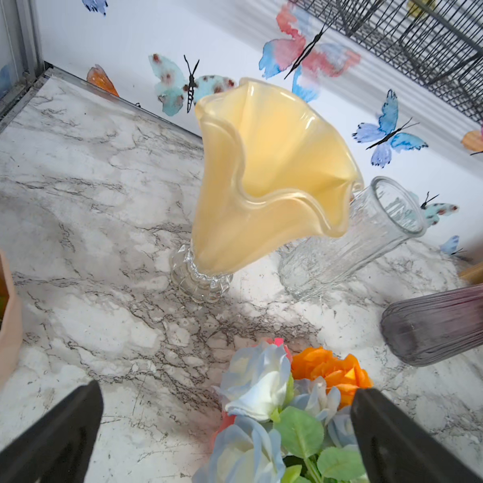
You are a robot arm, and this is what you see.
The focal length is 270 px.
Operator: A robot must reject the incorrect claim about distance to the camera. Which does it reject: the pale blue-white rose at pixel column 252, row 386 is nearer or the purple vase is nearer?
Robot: The purple vase is nearer.
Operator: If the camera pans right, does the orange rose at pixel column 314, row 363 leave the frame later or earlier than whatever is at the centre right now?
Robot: Later.
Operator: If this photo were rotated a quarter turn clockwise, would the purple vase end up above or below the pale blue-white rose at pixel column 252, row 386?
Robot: Below.
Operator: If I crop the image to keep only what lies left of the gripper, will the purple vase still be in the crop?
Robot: No.
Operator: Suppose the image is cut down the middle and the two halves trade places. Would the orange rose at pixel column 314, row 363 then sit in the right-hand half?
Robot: No.
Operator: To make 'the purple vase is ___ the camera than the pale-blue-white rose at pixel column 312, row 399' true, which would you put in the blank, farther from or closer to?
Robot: Farther from.
